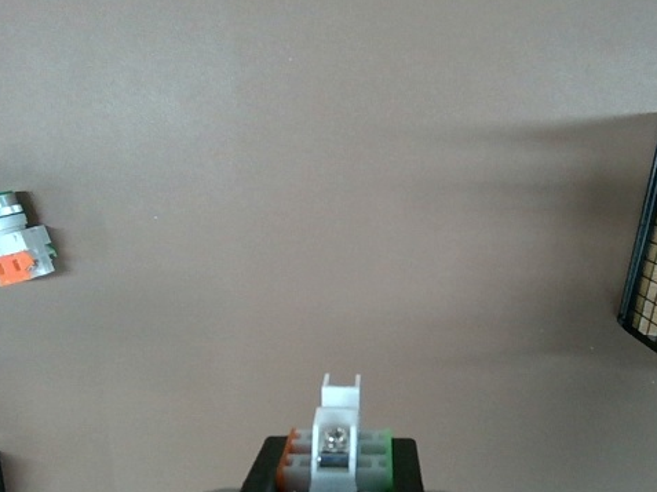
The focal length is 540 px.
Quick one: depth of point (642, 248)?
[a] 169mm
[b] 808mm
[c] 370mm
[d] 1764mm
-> [c]
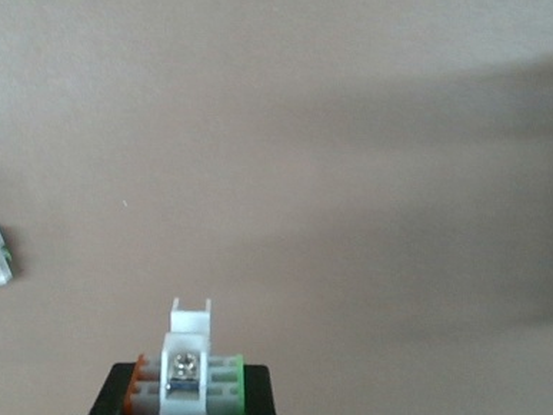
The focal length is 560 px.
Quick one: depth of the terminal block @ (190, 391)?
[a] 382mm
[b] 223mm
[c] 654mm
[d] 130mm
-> [d]
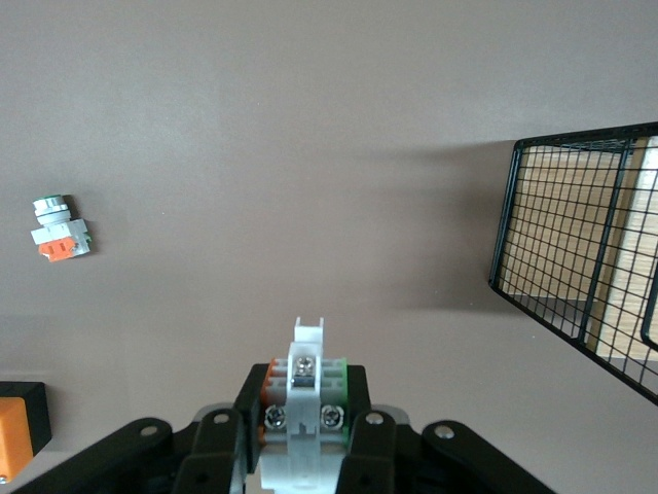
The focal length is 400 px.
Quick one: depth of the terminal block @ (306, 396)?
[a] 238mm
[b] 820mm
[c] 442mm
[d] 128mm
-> [d]
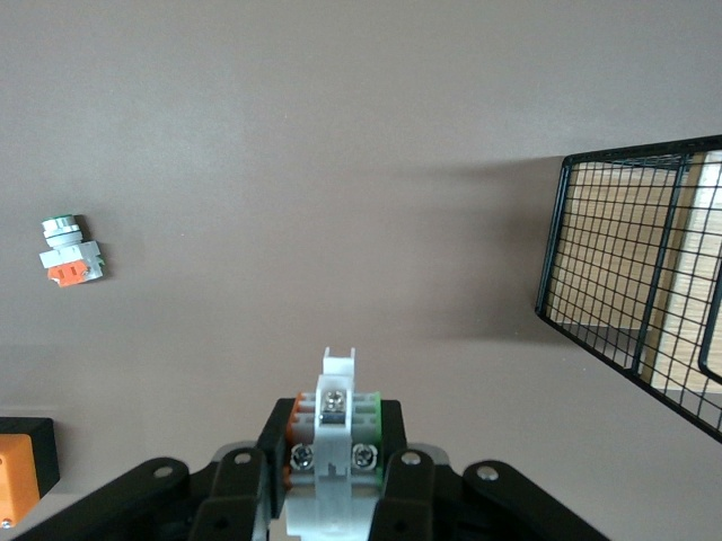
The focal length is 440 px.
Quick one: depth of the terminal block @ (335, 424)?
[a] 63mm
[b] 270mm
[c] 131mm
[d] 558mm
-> [c]
